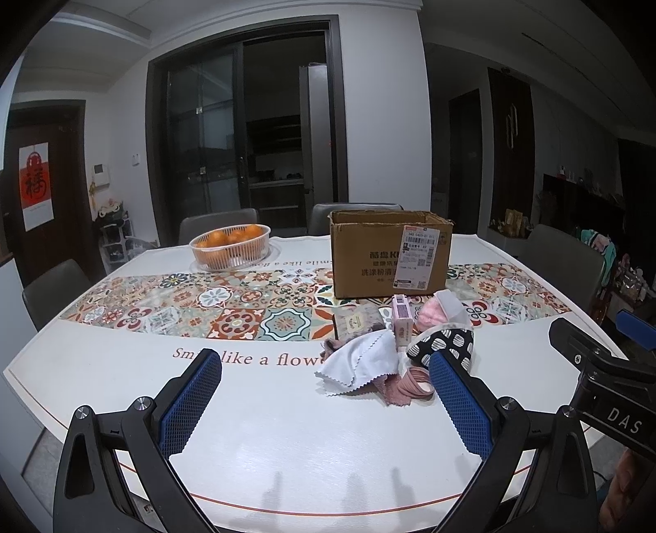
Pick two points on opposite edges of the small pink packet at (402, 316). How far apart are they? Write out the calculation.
Actual size ≈ 8.5 cm
Endpoints: (401, 294), (404, 348)
Size in the image = sqrt((404 - 401)^2 + (348 - 294)^2) = 54 px
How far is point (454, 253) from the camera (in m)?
0.709
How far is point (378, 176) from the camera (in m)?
1.550
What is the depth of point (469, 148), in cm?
254.4
